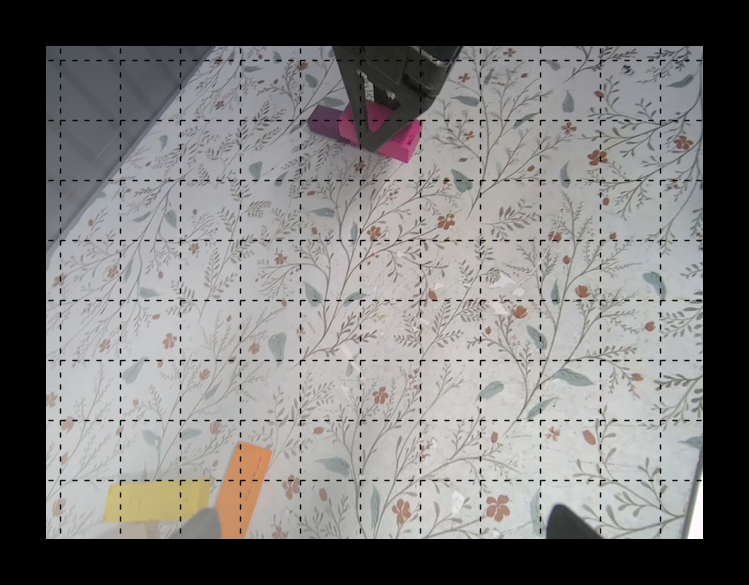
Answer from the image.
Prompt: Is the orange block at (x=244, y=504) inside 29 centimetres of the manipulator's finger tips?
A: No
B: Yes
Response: B

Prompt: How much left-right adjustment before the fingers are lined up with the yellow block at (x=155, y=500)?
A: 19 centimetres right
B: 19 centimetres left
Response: B

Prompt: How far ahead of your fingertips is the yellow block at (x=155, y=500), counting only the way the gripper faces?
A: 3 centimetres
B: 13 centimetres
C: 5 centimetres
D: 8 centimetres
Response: B

